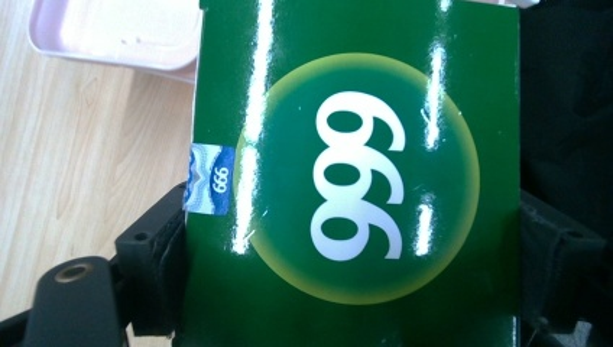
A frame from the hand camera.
Operator: camera to pixel (499, 308) distance pls
Measure in centimeters.
Robot: Approx. 7.4 cm.
Operator: Estimate depth: pixel (373, 239). Measure in centimeters.
Robot: Approx. 7.3 cm.
Operator: Distance from the green box @ (354, 174) to pixel (51, 197), in centimeters? If it isn't there, say 'n/a'.
Robot: Approx. 39.9 cm.
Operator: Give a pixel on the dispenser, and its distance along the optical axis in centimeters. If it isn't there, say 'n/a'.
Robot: n/a
